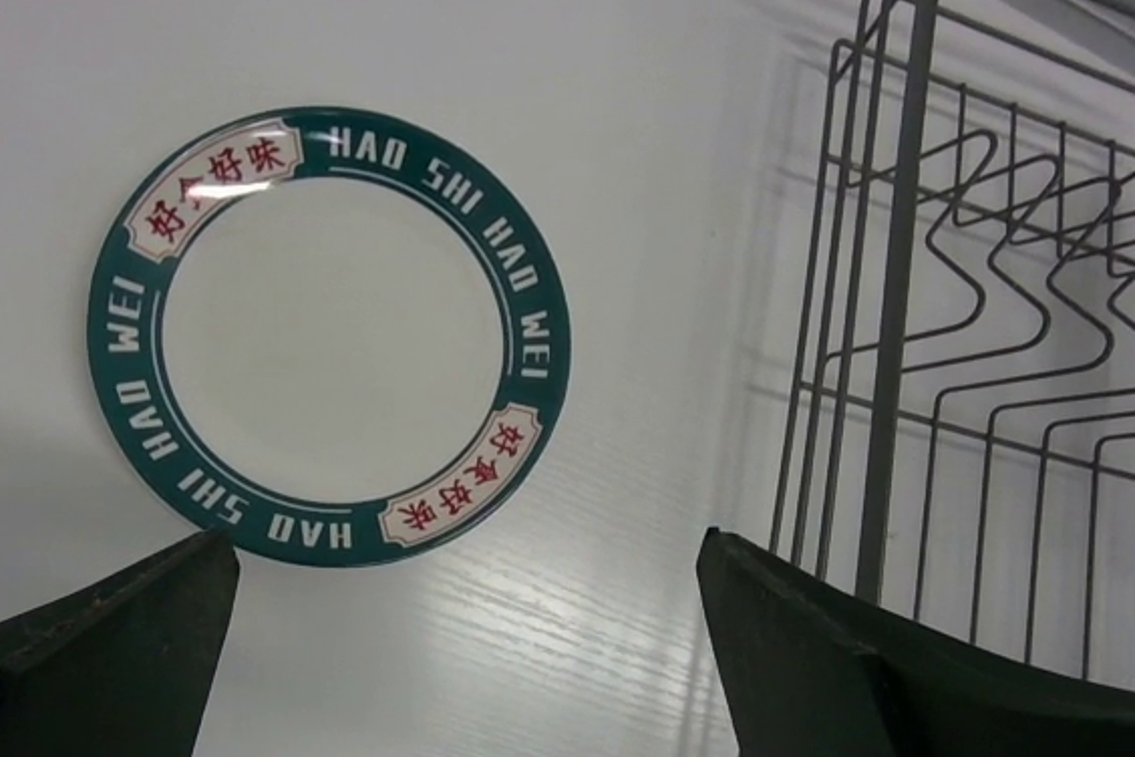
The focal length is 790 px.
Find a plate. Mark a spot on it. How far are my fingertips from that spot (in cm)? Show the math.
Where the fingertips would meet: at (462, 552), depth ≈ 14.9 cm
Plate: at (333, 383), depth ≈ 30.7 cm
Forward = object depth − fingertip depth = 30.7 − 14.9 = 15.8 cm
Right of the fingertips ≈ -5.8 cm
Down from the fingertips ≈ -4.6 cm
Straight-line distance = √(forward² + right² + down²) = √(15.8² + (-5.8)² + (-4.6)²) = 17.4 cm
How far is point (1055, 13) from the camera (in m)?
0.427
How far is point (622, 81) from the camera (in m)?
0.357
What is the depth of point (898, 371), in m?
0.274
